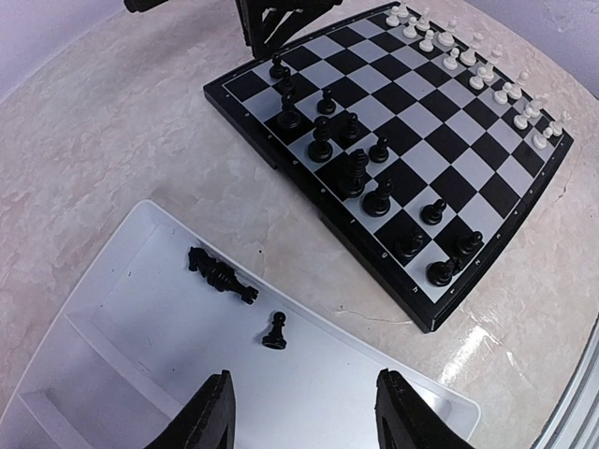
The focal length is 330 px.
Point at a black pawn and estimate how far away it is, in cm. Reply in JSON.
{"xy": [273, 340], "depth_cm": 20.1}
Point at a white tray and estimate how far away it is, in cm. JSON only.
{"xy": [142, 331], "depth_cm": 21.0}
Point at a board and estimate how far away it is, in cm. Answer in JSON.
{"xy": [459, 152], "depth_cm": 25.5}
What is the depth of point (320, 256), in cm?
23.6
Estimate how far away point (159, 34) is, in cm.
34.5
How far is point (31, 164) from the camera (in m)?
0.270
